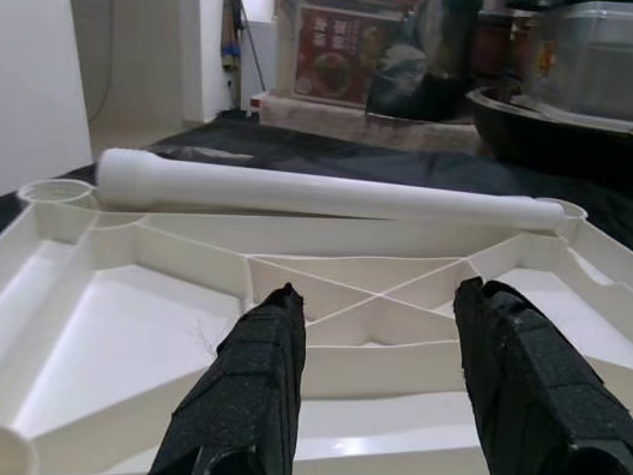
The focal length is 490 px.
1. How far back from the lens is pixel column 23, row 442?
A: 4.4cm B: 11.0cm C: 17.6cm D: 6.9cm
C
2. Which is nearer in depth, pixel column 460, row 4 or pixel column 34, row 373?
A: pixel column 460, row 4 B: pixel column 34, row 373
B
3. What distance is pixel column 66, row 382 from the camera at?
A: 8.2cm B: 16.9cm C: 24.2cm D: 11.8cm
C
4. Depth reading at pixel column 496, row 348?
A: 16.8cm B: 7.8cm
B
